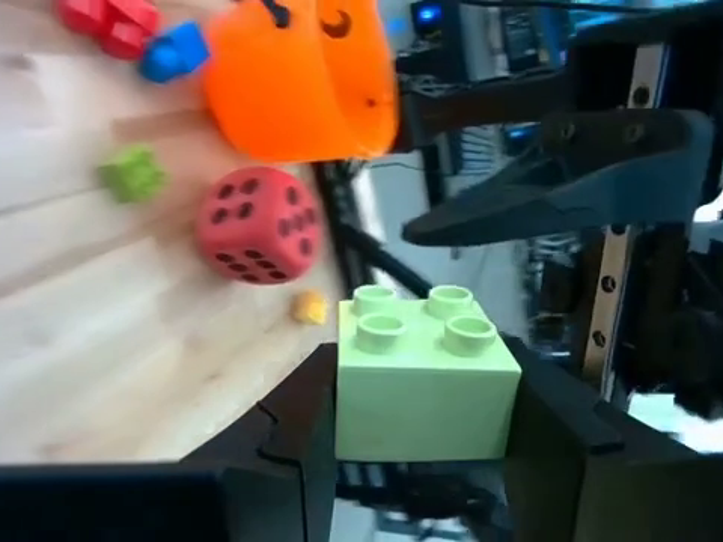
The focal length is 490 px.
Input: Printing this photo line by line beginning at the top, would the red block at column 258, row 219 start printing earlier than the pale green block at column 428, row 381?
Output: yes
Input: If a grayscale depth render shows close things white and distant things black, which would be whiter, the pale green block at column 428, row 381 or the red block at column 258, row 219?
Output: the pale green block
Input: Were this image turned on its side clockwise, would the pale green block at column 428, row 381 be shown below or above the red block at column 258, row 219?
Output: below
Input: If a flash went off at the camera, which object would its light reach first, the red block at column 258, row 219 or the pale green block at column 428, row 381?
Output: the pale green block
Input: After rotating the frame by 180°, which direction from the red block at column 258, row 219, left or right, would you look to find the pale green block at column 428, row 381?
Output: left
